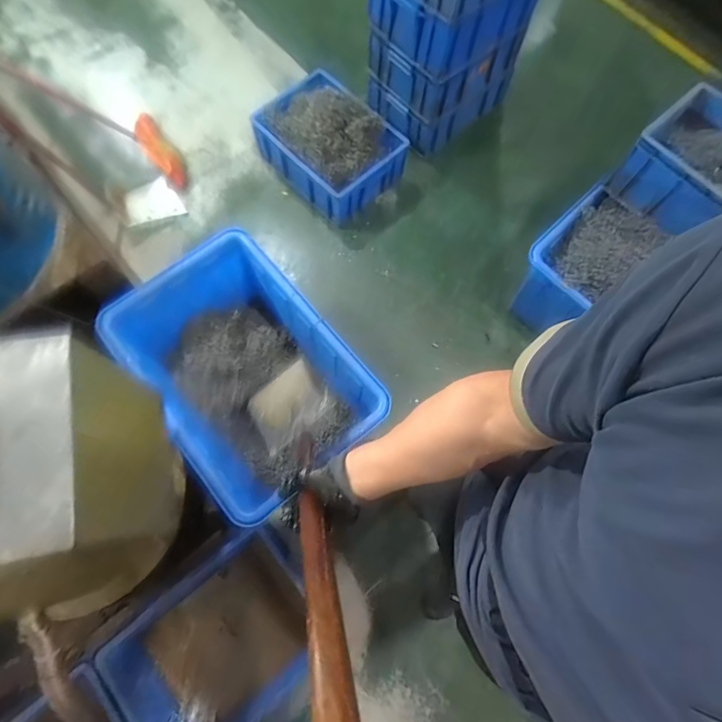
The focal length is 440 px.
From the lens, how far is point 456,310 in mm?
1569

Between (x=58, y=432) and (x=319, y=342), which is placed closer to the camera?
(x=58, y=432)

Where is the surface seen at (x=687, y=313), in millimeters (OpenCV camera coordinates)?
(149, -22, 199)

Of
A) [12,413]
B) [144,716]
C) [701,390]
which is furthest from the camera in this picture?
[144,716]

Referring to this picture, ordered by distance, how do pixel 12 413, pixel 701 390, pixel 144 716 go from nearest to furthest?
pixel 701 390 → pixel 12 413 → pixel 144 716

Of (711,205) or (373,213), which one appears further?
(373,213)

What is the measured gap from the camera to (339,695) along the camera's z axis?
0.322 m

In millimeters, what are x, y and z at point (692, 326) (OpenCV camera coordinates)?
(150, -16, 196)

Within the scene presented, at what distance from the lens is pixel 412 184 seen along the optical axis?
1564 mm

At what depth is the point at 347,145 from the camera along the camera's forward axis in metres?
1.450

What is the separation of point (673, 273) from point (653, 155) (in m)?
1.121

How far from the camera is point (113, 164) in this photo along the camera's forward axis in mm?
1599

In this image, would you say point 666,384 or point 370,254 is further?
point 370,254

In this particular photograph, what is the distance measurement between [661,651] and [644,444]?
97 millimetres

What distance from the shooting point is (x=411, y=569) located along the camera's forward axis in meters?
1.241

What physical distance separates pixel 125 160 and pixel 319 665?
69.76 inches

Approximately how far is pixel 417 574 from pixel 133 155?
168.7 cm

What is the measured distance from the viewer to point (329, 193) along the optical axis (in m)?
1.468

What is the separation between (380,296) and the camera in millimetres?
1517

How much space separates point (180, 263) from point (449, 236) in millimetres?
979

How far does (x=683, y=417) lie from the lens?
198 mm

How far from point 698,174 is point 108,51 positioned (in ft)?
6.913

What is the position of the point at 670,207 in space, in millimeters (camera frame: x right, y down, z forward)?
(771, -384, 1083)
